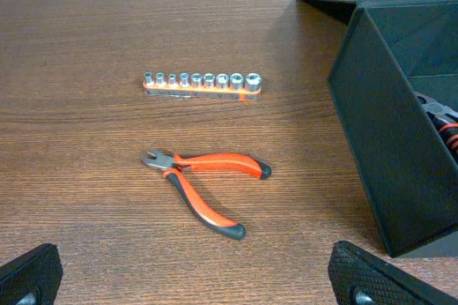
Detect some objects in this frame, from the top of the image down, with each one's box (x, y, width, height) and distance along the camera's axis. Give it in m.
- socket set on rail: [144, 72, 118, 28], 0.283 m
- red diagonal cutting pliers: [144, 149, 127, 91], 0.246 m

